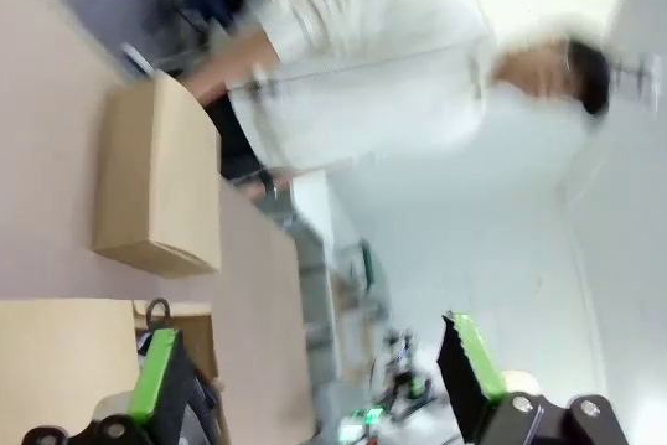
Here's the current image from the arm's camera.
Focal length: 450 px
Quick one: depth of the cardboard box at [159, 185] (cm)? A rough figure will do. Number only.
53
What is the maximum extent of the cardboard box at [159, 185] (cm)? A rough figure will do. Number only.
27
